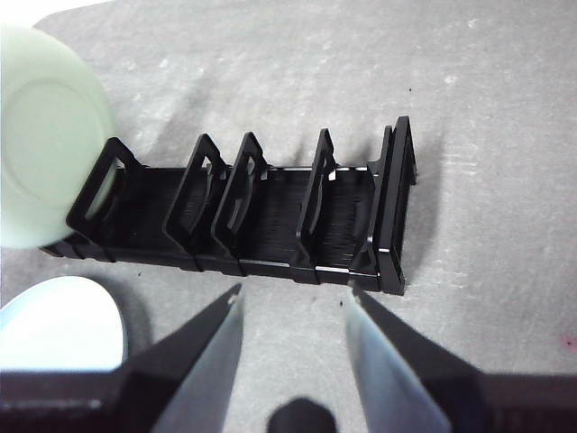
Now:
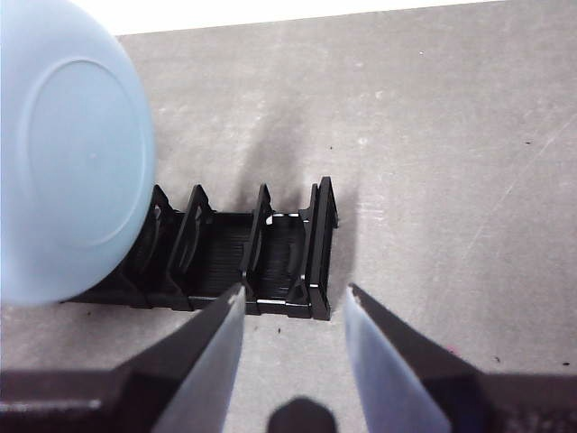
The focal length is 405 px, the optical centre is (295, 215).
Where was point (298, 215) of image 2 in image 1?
[367, 168]
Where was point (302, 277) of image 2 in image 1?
[369, 242]
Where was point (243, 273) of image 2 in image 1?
[297, 236]
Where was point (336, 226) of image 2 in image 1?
[414, 183]
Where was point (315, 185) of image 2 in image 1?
[388, 127]
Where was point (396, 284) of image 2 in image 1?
[492, 254]
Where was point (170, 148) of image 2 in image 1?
[227, 100]
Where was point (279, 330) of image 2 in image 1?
[342, 303]
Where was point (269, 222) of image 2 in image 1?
[332, 177]
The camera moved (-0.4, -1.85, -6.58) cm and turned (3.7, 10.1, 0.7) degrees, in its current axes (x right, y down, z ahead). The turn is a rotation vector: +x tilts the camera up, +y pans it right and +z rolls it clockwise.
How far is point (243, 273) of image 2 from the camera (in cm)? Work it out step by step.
In image 1: (297, 236)
Lens distortion: small
Without the rotation = (297, 236) rotated by (-3.7, -10.1, -0.7) degrees = (225, 263)
Parallax in x = 225 − 243 = -18 px
Pixels from centre = 225 − 295 = -70 px
Depth = (focal length × move right − pixels from centre × move ahead) / parallax = (405 × (-0.4) − (-70) × (-6.58)) / (-18) = (-162 − 460.6) / (-18) = -622.6 / (-18) = 34.6 cm
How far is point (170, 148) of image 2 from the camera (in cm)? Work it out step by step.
In image 1: (227, 100)
Lens distortion: small
Without the rotation = (227, 100) rotated by (-3.7, -10.1, -0.7) degrees = (151, 124)
Parallax in y = 124 − 148 = -24 px
Pixels from centre = 124 − 215 = -91 px
Depth = (focal length × move down − pixels from centre × move ahead) / parallax = (405 × (-1.85) − (-91) × (-6.58)) / (-24) = (-749.25 − 598.78) / (-24) = -1348.03 / (-24) = 56.2 cm
